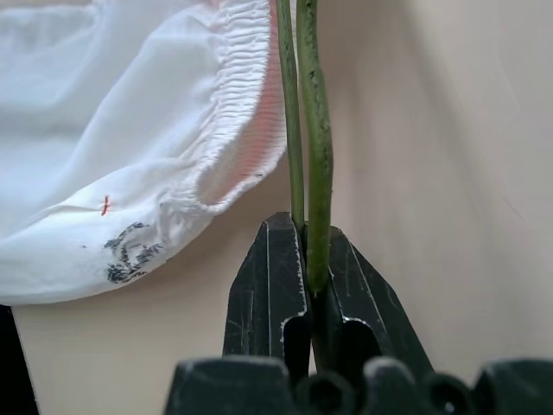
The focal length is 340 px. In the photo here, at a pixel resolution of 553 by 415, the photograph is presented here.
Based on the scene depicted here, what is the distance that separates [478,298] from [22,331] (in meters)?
0.22

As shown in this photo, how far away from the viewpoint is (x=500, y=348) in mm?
136

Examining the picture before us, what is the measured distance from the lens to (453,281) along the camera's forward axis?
0.15 metres

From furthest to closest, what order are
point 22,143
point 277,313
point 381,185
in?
point 22,143 → point 381,185 → point 277,313

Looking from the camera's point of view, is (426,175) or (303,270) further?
(426,175)

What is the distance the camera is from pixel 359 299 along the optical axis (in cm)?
6.3

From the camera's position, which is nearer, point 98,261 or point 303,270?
point 303,270

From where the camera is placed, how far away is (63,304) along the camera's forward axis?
0.597ft

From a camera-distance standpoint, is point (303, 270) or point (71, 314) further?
point (71, 314)

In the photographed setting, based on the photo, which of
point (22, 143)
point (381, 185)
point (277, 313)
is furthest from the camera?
point (22, 143)

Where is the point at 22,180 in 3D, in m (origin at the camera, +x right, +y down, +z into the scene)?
(-0.161, -0.017, 0.217)

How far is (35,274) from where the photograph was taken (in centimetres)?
16.3

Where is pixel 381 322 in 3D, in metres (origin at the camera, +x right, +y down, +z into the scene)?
(0.019, 0.020, 0.059)

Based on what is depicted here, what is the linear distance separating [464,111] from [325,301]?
14.4 centimetres

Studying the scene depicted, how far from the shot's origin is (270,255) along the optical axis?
69 millimetres

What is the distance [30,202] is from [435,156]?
0.23m

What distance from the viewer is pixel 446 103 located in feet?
0.55

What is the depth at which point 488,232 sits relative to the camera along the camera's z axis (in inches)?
5.92

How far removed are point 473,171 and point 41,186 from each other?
9.52 inches

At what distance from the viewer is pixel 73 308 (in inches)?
7.04

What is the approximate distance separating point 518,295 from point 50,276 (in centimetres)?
20.7

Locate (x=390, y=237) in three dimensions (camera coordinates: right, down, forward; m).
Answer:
(0.053, 0.014, 0.157)

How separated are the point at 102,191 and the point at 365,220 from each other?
123 mm
